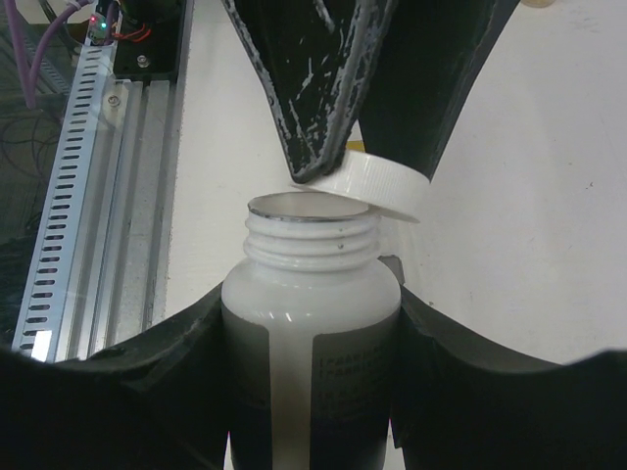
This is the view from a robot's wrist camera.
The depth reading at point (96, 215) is 367 millimetres.
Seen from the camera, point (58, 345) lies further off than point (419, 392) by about 239 millimetres.
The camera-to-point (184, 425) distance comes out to 78 millimetres.
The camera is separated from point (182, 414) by 77 millimetres.
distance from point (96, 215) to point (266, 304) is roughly 343 millimetres
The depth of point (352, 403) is 96 millimetres.
